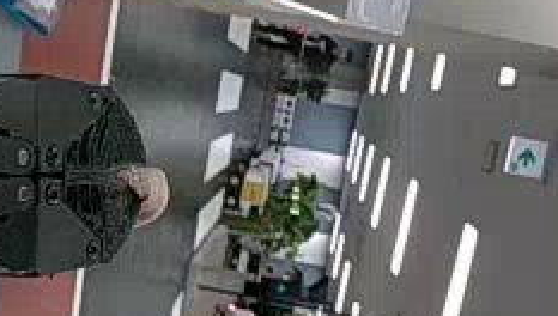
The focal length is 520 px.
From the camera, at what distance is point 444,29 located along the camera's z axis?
213.8 cm

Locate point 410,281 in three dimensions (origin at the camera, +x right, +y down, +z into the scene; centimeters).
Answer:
(153.2, 143.2, 587.3)

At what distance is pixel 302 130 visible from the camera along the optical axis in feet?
32.078

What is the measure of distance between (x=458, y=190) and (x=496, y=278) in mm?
1367

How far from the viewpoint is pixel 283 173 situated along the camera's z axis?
10.024 meters

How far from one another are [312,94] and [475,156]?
5452 millimetres

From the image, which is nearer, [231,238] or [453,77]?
[453,77]

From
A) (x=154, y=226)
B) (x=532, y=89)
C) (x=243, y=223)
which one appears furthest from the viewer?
(x=243, y=223)

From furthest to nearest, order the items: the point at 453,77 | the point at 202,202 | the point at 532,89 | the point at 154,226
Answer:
the point at 202,202 → the point at 453,77 → the point at 154,226 → the point at 532,89

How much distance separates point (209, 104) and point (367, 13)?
15.864 feet

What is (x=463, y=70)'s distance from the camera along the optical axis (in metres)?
5.335

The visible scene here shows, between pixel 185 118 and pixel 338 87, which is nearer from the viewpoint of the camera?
pixel 185 118

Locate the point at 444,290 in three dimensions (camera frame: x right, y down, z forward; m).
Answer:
(1.528, 1.227, 4.642)

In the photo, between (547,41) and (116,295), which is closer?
(547,41)

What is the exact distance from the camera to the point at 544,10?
6.615 feet

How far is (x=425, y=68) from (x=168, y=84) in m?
4.050

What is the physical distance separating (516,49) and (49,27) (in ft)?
6.350

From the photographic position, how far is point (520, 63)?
8.262ft

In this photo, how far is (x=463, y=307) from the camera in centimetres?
405.5

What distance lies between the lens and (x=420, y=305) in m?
5.325

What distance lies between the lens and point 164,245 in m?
5.350

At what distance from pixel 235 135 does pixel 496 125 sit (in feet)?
17.605

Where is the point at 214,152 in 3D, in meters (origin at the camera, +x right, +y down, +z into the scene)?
(-0.864, -0.077, 7.179)
